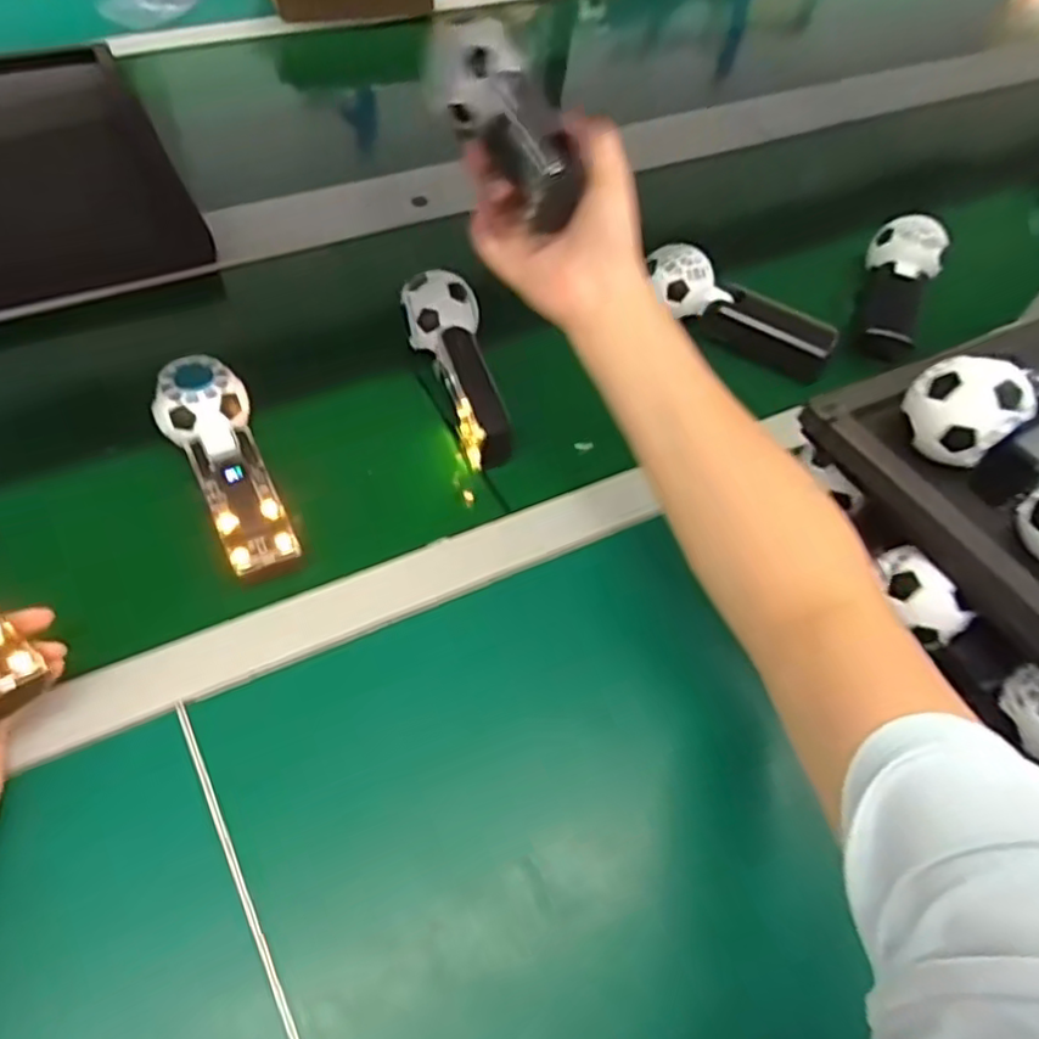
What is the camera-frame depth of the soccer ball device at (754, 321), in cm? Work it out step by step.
Edges: (646, 261), (825, 366)
Physical span across the line of sight ≈ 17.2 cm
Span in the image = √((825 - 646)² + (366 - 261)²) = 208 px
Focal length ≈ 760 px
Depth = focal length × physical span / span in the image = 760 × 17.2 / 208 = 62.8 cm
